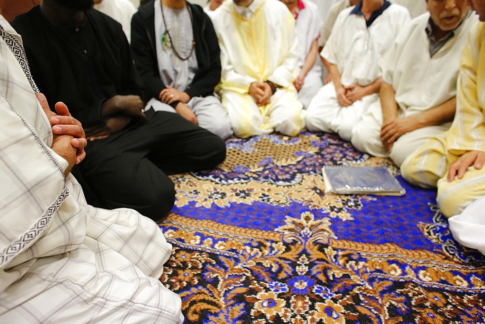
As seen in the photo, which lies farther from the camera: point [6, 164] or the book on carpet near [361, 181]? The book on carpet near [361, 181].
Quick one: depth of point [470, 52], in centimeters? 133.2 cm.
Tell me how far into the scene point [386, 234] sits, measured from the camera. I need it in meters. 1.204 m.
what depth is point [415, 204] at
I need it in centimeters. 133.2 cm.
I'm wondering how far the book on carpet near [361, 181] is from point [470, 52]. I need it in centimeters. 51.0 cm.
